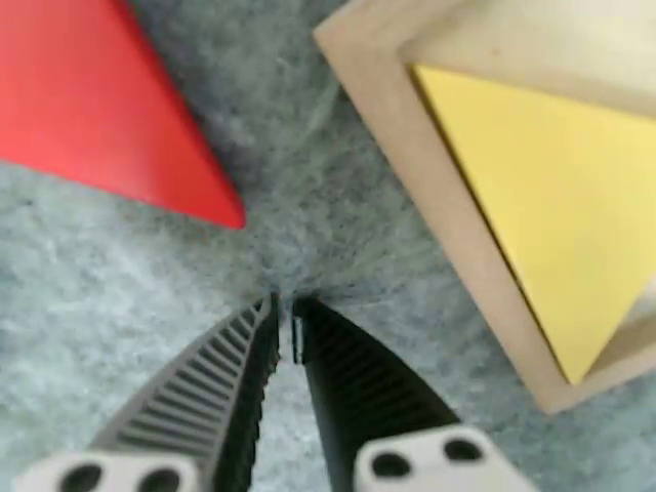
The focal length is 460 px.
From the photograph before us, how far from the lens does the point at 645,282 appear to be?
108mm

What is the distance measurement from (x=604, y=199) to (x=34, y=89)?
0.355ft

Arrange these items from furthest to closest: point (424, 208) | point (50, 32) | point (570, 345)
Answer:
point (570, 345), point (424, 208), point (50, 32)

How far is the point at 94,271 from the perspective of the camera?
10.7 centimetres

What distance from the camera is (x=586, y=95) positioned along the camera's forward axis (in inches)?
3.66

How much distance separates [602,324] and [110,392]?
0.419 ft

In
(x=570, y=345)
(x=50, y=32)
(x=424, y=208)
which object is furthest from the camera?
(x=570, y=345)

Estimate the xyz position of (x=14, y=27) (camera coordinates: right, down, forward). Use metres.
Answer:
(-0.048, -0.034, 0.071)

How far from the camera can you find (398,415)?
8.4cm

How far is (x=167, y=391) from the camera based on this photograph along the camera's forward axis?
0.088 metres

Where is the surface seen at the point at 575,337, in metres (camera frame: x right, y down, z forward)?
(0.061, 0.022, 0.115)

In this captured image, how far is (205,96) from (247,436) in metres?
0.065

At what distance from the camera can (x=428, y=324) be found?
0.403 feet

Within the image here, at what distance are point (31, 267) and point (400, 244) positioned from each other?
84mm

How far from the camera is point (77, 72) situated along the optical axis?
0.076 m

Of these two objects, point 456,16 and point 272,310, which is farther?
point 272,310

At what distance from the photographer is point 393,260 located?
0.112 meters

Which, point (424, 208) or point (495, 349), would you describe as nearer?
point (424, 208)

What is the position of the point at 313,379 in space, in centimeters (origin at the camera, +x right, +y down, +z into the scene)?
(-0.3, 2.9, 10.2)

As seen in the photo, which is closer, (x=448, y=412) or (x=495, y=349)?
(x=448, y=412)

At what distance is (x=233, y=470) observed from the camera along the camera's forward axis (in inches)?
3.09

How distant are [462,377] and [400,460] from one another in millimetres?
70
